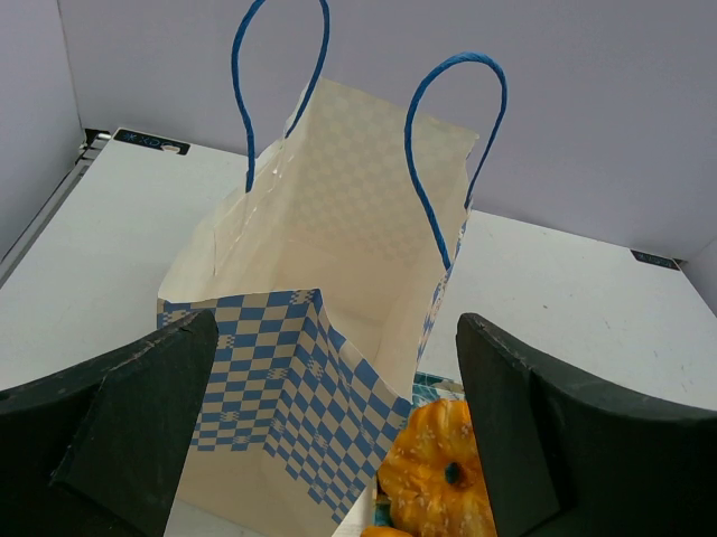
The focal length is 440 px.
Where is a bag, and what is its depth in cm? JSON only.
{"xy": [319, 271], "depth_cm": 53.2}
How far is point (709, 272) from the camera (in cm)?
88.5
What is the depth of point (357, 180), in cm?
43.6
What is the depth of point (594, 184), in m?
0.787
